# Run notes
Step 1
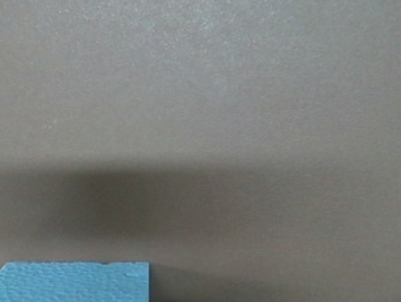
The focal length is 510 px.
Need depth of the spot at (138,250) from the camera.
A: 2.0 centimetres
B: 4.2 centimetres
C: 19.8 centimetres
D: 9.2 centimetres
C
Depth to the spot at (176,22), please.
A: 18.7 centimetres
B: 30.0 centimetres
A
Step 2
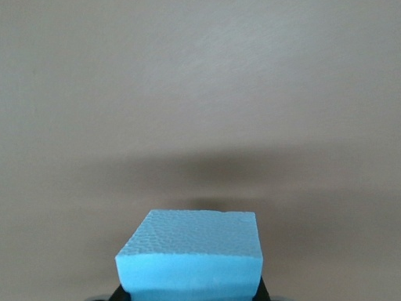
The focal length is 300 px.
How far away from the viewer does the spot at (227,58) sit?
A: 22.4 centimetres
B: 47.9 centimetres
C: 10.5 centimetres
A
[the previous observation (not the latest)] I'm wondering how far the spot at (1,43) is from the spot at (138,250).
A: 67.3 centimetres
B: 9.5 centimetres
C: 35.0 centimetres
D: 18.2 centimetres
B
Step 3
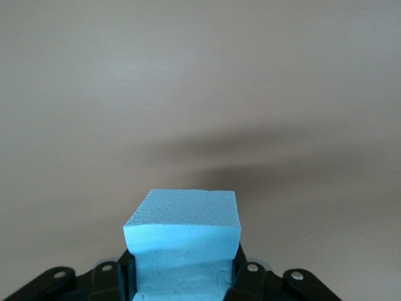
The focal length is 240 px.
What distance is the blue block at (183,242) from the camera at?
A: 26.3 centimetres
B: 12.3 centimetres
B
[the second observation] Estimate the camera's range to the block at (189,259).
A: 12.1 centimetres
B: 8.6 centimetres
A
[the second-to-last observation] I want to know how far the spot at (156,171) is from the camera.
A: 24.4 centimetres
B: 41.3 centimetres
A
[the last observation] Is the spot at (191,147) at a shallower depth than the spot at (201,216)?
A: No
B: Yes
A
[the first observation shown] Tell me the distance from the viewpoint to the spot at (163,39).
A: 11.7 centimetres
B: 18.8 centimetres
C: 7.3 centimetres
B
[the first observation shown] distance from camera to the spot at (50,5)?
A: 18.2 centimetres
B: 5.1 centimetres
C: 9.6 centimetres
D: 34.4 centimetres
A
